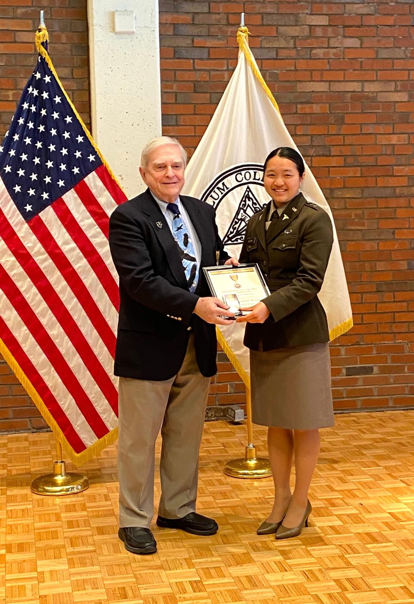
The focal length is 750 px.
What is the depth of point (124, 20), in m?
4.395
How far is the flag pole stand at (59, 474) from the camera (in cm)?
364.6
